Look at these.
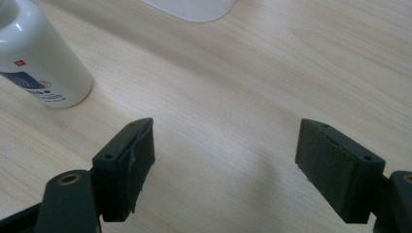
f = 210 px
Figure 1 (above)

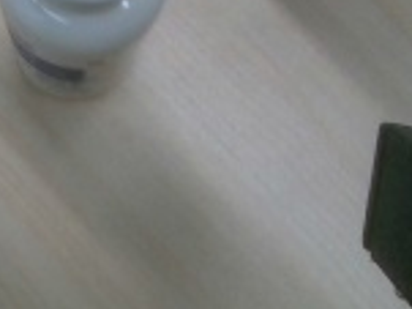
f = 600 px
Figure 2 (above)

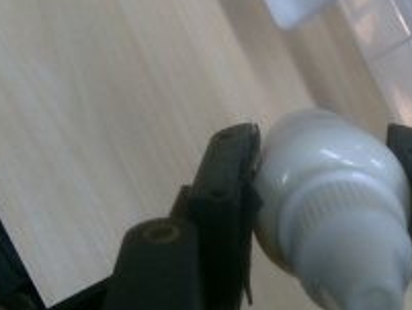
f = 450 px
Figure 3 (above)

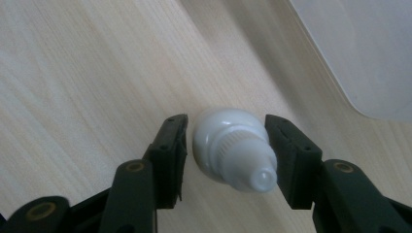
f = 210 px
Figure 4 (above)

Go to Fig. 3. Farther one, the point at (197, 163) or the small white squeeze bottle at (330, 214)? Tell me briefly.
The point at (197, 163).
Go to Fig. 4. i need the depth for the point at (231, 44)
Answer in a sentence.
That's 12.7 cm.
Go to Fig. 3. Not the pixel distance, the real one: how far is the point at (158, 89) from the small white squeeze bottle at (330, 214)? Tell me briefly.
Best guess: 18.6 cm.
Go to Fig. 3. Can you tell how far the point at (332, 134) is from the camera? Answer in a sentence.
The camera is 8.4 cm from the point at (332, 134).
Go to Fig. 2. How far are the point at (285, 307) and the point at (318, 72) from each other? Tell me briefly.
About 6.1 cm apart.
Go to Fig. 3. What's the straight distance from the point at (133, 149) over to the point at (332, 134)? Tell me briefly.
~17.7 cm
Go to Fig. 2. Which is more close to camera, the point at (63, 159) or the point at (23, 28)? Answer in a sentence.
The point at (23, 28) is in front.
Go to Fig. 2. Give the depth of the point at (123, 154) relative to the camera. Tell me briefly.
Approximately 14.8 cm.
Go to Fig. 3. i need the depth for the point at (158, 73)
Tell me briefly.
24.4 cm.
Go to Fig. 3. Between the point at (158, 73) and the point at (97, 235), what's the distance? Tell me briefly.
roughly 9.4 cm
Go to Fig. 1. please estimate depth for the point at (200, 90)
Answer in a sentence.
The depth is 13.3 cm.
